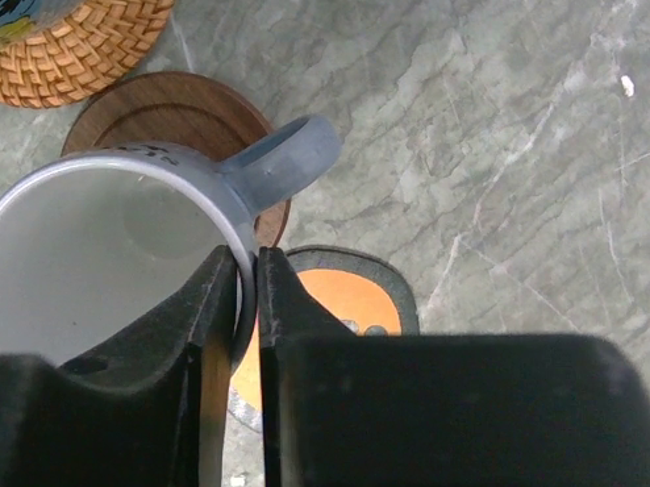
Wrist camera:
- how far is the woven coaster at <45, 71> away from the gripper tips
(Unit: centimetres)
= 11.9
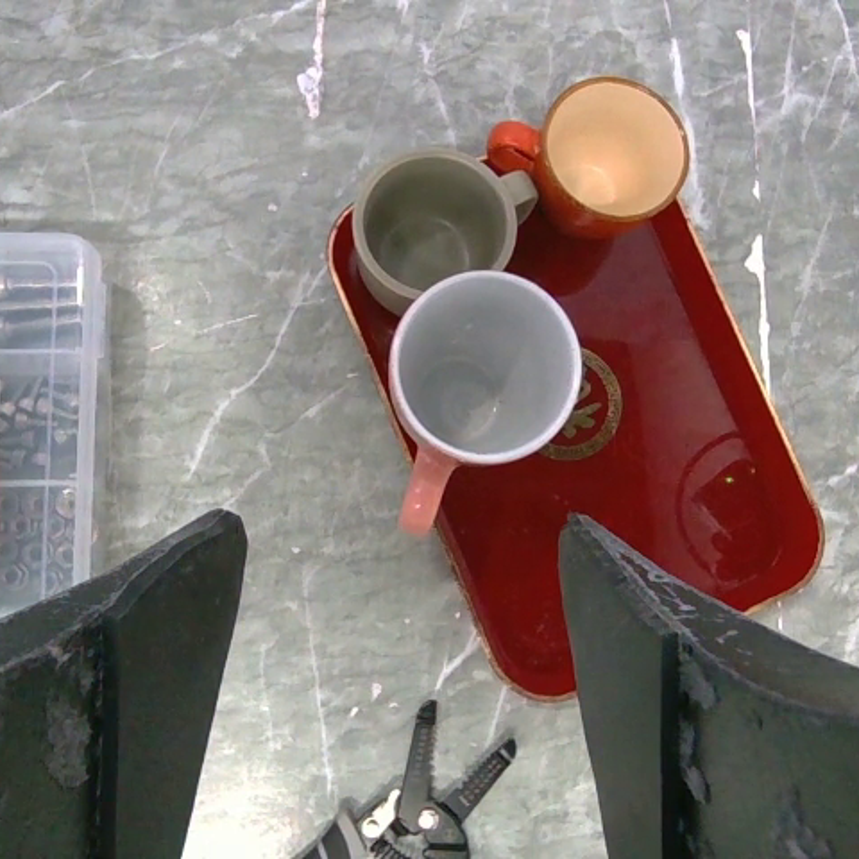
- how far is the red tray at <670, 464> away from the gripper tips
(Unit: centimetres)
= 25.1
